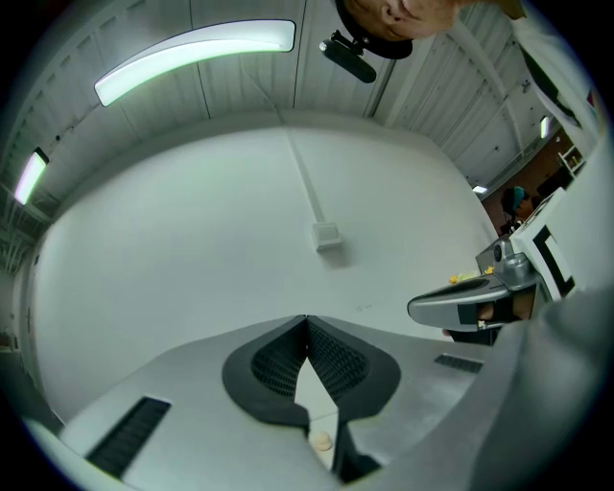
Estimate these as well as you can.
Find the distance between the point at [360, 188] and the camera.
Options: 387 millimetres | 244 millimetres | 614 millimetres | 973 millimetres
614 millimetres
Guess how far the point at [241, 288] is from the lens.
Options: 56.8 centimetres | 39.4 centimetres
39.4 centimetres
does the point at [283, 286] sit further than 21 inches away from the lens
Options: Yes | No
No
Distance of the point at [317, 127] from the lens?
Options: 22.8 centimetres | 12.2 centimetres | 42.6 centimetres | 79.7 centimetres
79.7 centimetres
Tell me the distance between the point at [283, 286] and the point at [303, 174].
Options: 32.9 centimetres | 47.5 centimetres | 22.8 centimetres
47.5 centimetres
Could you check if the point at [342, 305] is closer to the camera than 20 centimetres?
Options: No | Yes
No
